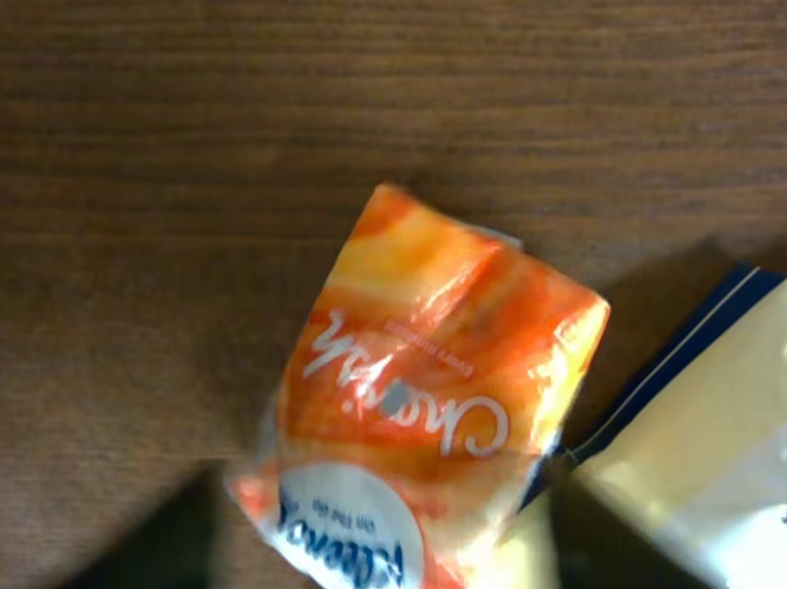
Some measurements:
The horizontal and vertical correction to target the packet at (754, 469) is 67 mm right and 2 mm up.
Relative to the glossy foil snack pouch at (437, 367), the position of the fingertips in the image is lower.
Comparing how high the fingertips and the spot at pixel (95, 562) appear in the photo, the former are higher.
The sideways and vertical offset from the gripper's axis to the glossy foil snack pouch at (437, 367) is 10 mm right and 19 mm up.
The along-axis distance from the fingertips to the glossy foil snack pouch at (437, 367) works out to 8 mm.
